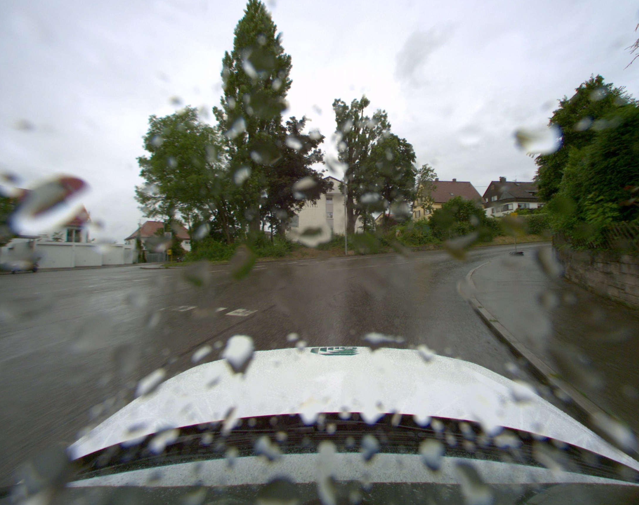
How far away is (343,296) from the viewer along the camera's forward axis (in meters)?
7.47

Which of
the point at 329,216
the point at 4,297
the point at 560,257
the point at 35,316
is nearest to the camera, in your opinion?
the point at 35,316

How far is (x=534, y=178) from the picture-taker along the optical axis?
61.0 feet

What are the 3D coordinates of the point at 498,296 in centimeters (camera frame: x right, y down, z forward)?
(428, 103, 676)

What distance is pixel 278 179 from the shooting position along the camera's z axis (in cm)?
2322

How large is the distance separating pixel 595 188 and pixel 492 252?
14.8m

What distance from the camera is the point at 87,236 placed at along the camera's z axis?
137 feet

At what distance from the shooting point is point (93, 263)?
3332cm

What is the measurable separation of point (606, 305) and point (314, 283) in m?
7.24

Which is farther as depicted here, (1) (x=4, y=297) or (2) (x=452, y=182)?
(2) (x=452, y=182)

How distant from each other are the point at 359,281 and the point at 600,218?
6672mm

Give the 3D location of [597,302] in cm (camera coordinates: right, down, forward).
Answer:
(563, 101, 565)

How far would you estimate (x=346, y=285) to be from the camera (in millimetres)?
9355

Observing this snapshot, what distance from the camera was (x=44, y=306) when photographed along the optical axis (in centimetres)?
690

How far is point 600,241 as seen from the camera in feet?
21.0

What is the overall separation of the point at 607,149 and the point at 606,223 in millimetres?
1833

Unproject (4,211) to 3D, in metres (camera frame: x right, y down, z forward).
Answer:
(-25.07, -3.32, 23.63)

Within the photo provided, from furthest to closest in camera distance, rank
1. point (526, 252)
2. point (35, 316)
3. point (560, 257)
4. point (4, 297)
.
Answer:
point (526, 252)
point (560, 257)
point (4, 297)
point (35, 316)

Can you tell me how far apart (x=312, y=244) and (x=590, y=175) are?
21.5 m

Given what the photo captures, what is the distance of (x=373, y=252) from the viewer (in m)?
28.0

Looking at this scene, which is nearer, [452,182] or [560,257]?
[560,257]

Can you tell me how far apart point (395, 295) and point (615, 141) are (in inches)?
241
